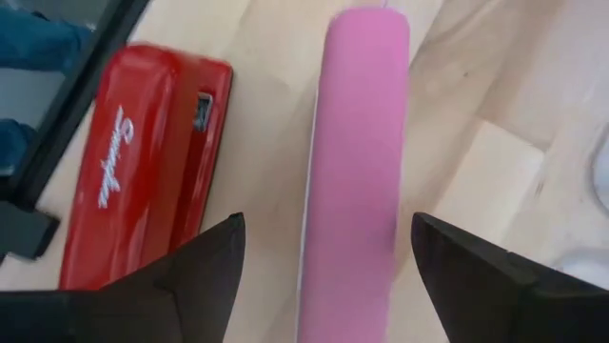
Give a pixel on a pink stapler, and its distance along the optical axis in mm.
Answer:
(357, 163), 100 mm

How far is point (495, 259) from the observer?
71mm

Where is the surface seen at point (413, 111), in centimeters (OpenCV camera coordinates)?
(6.3, -3.5, 17.4)

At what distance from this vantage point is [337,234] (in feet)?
0.34

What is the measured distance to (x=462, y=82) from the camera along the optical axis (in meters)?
0.17

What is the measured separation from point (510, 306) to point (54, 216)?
0.686 feet

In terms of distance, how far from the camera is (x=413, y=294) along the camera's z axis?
0.17 meters

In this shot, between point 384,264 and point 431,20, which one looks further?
point 431,20

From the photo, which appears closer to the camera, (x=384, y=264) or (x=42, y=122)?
(x=384, y=264)

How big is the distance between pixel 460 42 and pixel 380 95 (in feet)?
0.37

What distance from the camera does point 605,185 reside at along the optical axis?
0.17 meters

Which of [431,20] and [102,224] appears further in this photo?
[431,20]

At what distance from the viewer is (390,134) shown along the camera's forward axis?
0.10 m

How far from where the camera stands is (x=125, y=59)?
0.12 m

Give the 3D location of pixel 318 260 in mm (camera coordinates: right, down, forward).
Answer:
(5, 29, 103)

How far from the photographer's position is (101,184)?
0.11 m

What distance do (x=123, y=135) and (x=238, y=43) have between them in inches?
3.57

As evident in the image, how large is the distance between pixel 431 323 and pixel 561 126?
0.14 meters

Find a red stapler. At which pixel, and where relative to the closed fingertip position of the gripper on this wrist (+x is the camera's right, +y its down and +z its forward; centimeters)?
[143, 181], offset (-7.0, -1.6, 0.5)
